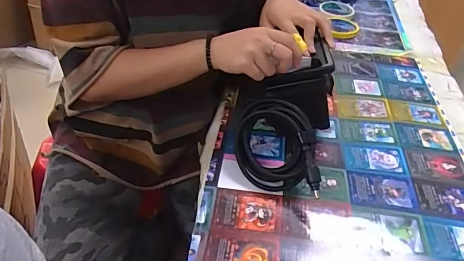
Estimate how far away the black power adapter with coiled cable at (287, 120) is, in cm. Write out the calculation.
Endpoints: (316, 32), (301, 180)
True size ~ 21.4 cm
Size in the image = sqrt((316 - 301)**2 + (180 - 32)**2) = 149 px
Focal length ~ 400 px
Distance from the camera = focal length * true size / size in the image = 400 * 21.4 / 149 = 57.4 cm
